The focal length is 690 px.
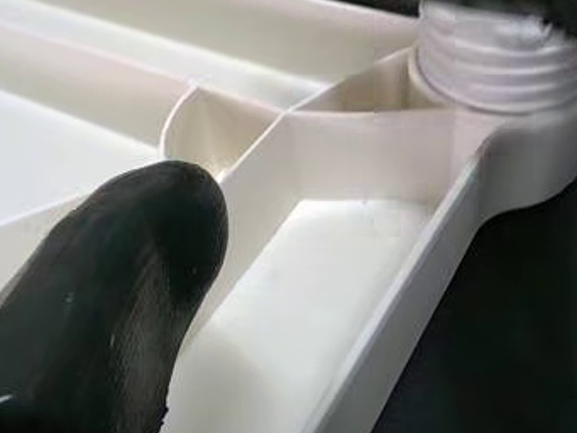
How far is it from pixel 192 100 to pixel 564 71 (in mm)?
98

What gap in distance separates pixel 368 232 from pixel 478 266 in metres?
0.031

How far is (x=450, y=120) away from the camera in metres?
0.171

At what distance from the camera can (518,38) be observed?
0.147 m

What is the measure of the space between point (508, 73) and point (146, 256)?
0.108 meters

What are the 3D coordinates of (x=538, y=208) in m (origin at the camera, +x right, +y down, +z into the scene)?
(0.070, -0.002, 0.186)

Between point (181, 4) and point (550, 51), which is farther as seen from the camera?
point (181, 4)

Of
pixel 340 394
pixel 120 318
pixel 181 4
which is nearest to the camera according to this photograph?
pixel 120 318

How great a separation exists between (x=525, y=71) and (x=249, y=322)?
9.0cm

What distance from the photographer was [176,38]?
252mm

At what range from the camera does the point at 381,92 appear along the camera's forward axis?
190mm

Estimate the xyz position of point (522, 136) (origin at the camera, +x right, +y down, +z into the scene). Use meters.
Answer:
(0.058, -0.020, 0.165)

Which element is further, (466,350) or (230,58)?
(230,58)

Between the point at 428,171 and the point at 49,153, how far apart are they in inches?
4.80

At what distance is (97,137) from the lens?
228 millimetres

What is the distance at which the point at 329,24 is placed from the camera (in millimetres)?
206

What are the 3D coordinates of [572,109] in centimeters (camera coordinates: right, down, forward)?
(7.1, -2.7, 16.5)

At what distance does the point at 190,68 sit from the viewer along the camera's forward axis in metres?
0.244

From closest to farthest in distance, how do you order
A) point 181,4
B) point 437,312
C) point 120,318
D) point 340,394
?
1. point 120,318
2. point 340,394
3. point 437,312
4. point 181,4

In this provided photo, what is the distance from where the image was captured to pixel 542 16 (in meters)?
0.114

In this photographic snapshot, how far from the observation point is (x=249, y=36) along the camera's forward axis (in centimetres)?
23.1

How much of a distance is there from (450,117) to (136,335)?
11.9cm
